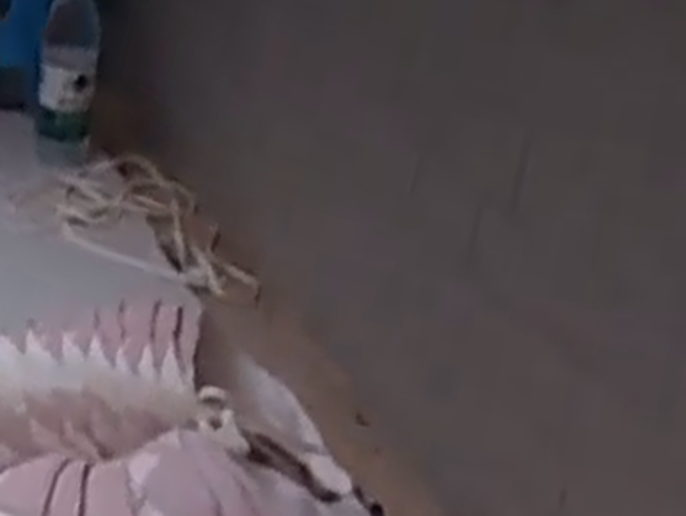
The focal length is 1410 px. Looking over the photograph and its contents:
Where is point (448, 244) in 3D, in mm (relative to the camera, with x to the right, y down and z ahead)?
(79, -11, 1088)

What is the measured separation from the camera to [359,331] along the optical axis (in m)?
1.27

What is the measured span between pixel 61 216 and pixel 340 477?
0.56 metres

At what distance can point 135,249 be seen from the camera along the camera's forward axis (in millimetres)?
1490

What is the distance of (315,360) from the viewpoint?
129.6cm

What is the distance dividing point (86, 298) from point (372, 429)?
380mm

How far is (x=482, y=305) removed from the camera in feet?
3.47

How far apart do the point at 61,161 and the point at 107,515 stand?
851 mm

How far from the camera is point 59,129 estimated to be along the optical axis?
1.67 meters

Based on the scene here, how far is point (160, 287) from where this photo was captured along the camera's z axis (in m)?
1.46

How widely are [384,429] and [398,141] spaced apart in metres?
0.27

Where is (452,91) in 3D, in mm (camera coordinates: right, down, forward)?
(80, -124, 1061)

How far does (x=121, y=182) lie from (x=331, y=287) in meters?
0.42

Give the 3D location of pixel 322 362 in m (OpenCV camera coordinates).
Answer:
(-0.020, 0.094, 1.297)

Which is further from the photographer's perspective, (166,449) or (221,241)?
(221,241)

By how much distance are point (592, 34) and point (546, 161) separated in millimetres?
125

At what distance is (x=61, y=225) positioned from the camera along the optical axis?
154.6cm

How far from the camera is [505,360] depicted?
1.05 m

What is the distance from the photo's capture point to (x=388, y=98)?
1.11 m
